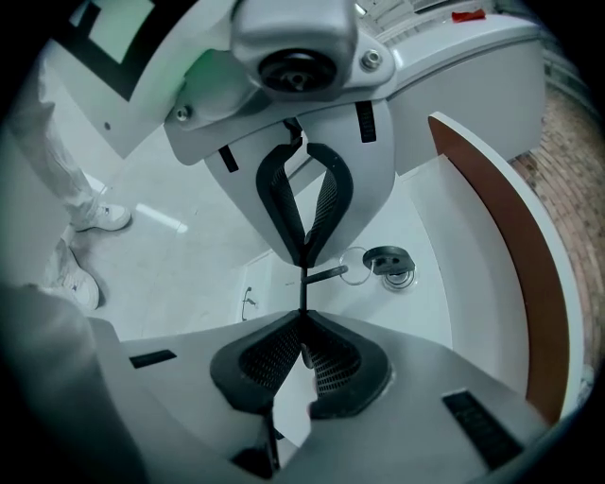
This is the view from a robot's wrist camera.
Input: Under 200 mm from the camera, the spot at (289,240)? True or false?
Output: True.
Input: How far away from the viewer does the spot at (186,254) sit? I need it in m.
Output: 0.482
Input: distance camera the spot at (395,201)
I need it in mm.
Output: 176
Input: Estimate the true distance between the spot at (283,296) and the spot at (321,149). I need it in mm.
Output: 297
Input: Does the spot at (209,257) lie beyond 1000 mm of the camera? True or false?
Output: False.
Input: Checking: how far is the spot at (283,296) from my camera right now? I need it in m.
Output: 0.305
